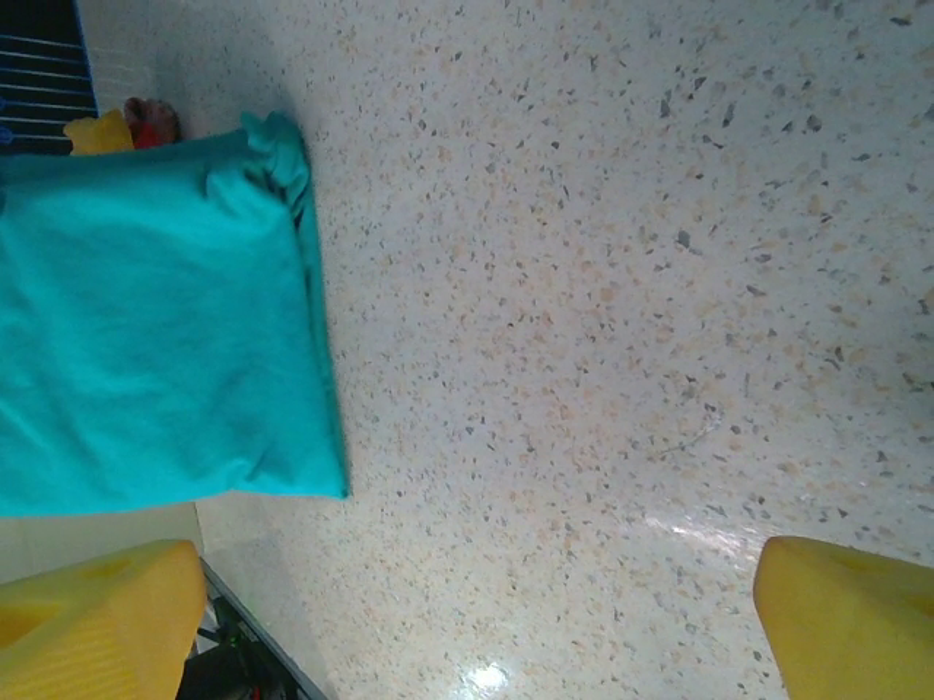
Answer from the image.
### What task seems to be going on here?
Possibly handling or folding cloth.

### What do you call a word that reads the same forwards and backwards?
A palindrome.

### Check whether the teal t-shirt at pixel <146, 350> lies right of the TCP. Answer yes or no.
No

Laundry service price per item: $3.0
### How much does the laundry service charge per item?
The laundry service charges $3.0 per item.

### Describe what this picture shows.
A folded teal cloth lies on a pale speckled surface, with two yellow gripper fingers at the lower edges and a few small colorful items and a dark wire rack near the upper left.

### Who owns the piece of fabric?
Can't tell from the photo.

